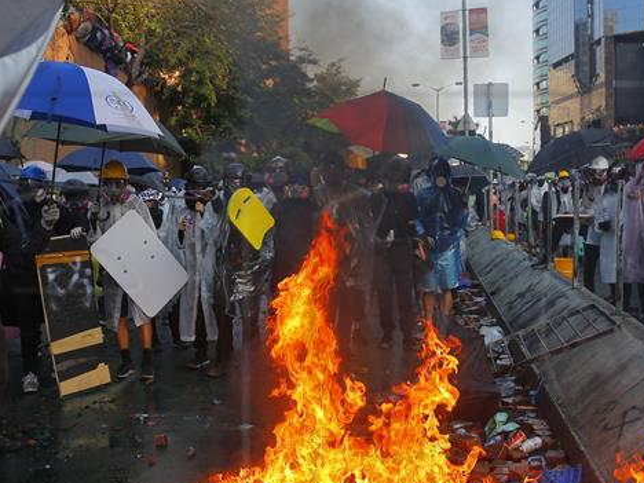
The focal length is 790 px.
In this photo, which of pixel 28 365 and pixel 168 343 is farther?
pixel 168 343

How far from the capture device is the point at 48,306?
24.0 ft

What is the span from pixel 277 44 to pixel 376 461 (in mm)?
34400

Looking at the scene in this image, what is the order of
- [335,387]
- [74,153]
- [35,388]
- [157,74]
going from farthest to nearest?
[157,74] > [74,153] > [35,388] > [335,387]

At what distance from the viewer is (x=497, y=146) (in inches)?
560

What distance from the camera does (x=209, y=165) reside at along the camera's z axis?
34.1 metres

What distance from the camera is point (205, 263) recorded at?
8.61m

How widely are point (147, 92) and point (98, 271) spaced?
73.9ft

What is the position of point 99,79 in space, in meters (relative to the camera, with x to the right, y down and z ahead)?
(-1.96, -1.43, 7.18)

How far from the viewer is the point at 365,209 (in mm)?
9447

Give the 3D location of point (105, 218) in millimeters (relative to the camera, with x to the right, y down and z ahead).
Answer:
(-2170, -231, 8113)

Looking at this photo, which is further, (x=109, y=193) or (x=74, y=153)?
(x=74, y=153)

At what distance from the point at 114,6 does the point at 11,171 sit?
44.6ft

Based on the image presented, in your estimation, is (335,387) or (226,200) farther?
(226,200)

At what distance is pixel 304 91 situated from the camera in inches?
1482

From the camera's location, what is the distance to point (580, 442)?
5.17 metres

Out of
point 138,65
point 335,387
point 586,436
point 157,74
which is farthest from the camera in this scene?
point 157,74

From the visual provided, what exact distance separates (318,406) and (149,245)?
3.17 metres

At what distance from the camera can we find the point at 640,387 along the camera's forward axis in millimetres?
5211

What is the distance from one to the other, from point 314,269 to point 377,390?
6.46 ft

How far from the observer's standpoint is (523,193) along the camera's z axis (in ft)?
58.5

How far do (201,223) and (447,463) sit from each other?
174 inches

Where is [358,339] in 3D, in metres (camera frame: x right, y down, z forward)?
(0.45, 1.20, 9.65)
